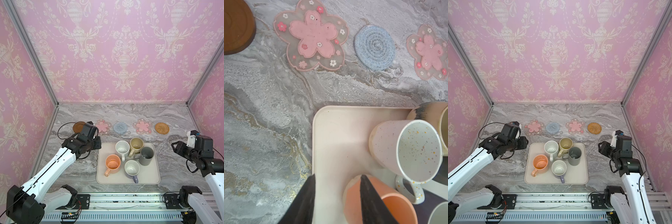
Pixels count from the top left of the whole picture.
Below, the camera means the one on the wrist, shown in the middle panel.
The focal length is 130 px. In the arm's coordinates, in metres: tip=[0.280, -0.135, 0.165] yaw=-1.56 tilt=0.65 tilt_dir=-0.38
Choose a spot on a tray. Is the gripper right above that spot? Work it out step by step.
Tray: at (335, 136)
Spot straight below the gripper: (315, 150)
Offset right in the image: about 0.040 m
Offset up in the image: about 0.022 m
Image right, in the arm's axes = (cos(yaw), sin(yaw)) = (cos(-1.56), sin(-1.56)) = (0.011, -1.000)
Image up, in the arm's axes = (-sin(yaw), cos(yaw)) = (1.000, 0.011)
Move = offset right * image right + offset up * image up = 0.040 * (0.011, -1.000) + 0.022 * (1.000, 0.011) = (0.022, -0.040) m
New position = tip + move = (0.280, -0.135) + (0.022, -0.040) = (0.302, -0.175) m
Distance to move = sqrt(0.022^2 + (-0.040)^2) = 0.046 m
Lined up (within 0.02 m)? 0.046 >= 0.02, so no
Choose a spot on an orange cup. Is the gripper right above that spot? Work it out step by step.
Orange cup: at (351, 200)
Spot straight below the gripper: (315, 150)
Offset right in the image: about 0.055 m
Offset up in the image: about -0.073 m
Image right, in the arm's axes = (cos(yaw), sin(yaw)) = (cos(-1.56), sin(-1.56)) = (0.011, -1.000)
Image up, in the arm's axes = (-sin(yaw), cos(yaw)) = (1.000, 0.011)
Move = offset right * image right + offset up * image up = 0.055 * (0.011, -1.000) + (-0.073) * (1.000, 0.011) = (-0.072, -0.056) m
New position = tip + move = (0.280, -0.135) + (-0.072, -0.056) = (0.208, -0.191) m
Distance to move = sqrt((-0.072)^2 + (-0.056)^2) = 0.091 m
Lined up (within 0.02 m)? 0.091 >= 0.02, so no
